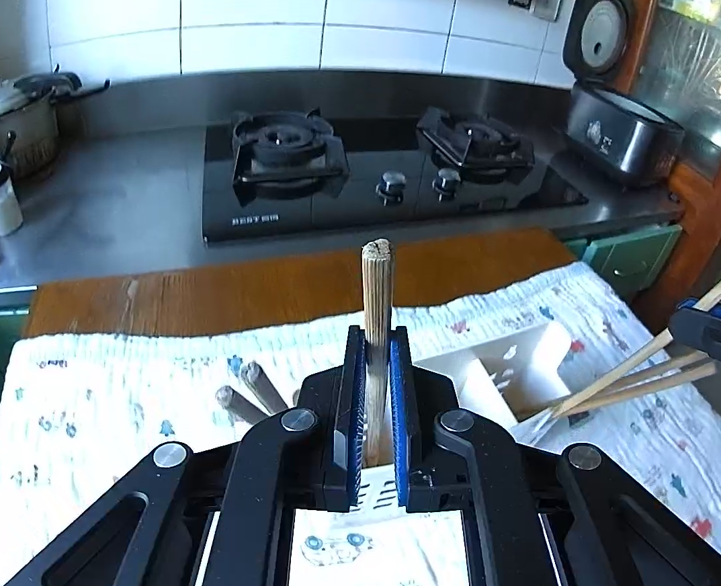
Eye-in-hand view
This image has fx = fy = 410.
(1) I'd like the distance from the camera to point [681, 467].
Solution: 32.0 cm.
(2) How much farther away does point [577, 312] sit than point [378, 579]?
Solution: 23.2 cm.
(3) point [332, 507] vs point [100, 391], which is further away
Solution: Point [100, 391].
